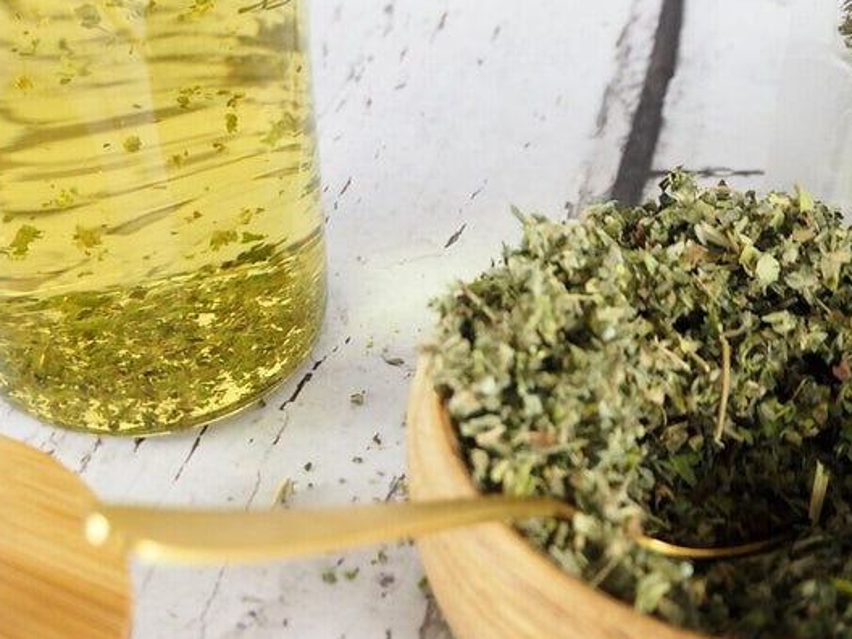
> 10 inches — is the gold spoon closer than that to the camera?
No.
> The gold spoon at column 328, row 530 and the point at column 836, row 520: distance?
4.4 inches.
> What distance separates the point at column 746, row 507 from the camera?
17.7 inches.
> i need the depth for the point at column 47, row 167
18.7 inches.
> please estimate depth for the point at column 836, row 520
17.2 inches.
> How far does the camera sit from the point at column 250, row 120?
19.2 inches.
